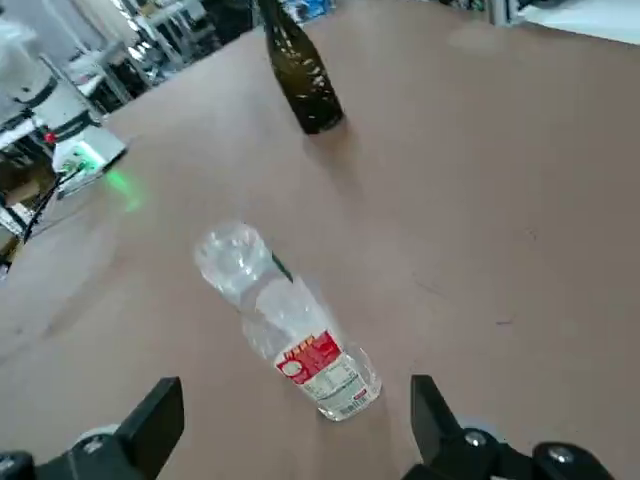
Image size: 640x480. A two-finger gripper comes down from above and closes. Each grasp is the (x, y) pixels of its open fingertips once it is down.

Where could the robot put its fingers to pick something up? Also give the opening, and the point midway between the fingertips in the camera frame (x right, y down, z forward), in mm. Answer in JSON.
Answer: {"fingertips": [[254, 367], [333, 304]], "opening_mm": 71, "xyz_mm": [-19, 66, 274]}

